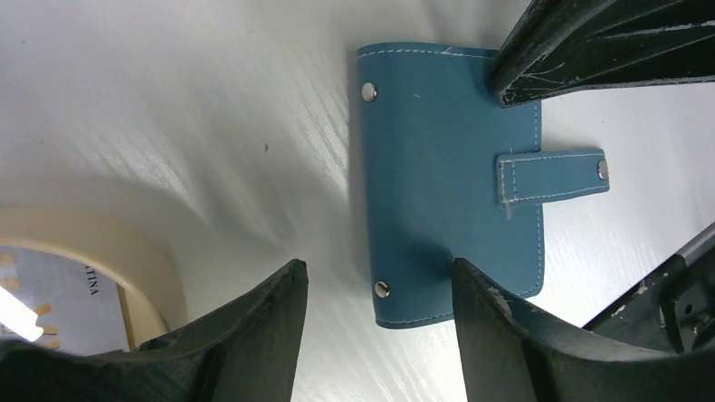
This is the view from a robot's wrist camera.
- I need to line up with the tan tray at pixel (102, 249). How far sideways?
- Left 73mm
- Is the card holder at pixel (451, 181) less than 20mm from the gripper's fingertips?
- Nope
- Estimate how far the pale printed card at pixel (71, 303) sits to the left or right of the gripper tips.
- Left 99mm
